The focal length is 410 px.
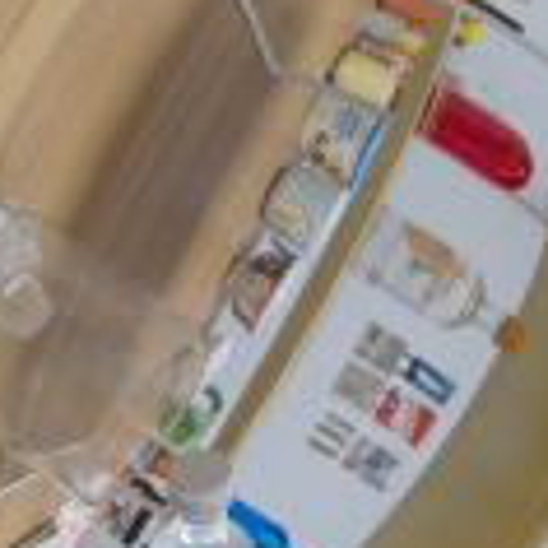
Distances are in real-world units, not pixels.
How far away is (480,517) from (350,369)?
5.887 ft

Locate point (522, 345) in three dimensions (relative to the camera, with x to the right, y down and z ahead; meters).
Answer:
(0.210, 0.045, 0.286)

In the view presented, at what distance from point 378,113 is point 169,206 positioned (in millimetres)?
213

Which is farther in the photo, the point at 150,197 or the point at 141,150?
the point at 150,197

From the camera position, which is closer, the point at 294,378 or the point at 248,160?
the point at 248,160

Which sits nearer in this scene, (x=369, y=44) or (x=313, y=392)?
(x=369, y=44)

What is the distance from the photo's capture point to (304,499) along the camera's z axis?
1.931 metres

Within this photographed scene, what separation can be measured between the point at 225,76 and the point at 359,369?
1.801 metres

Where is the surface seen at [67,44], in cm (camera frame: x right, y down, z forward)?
(-9.1, -12.1, 15.8)

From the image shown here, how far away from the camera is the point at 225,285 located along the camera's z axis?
0.606 m

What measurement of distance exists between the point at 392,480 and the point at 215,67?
2102 mm

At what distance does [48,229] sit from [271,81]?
360 millimetres

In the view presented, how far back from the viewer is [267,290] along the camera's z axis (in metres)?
0.551

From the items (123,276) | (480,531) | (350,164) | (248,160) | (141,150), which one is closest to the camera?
(123,276)

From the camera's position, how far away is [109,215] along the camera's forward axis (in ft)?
0.874

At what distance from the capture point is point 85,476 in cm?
7.9

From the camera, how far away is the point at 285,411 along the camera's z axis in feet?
6.493

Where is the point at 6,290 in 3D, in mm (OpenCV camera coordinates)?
(-67, 2, 87)

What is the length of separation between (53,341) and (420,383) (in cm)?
203.7

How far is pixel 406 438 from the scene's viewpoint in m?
1.878

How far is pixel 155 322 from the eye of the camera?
97mm

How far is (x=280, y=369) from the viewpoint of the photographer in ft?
0.539

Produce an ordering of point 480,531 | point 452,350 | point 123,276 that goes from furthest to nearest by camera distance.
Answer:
1. point 452,350
2. point 480,531
3. point 123,276
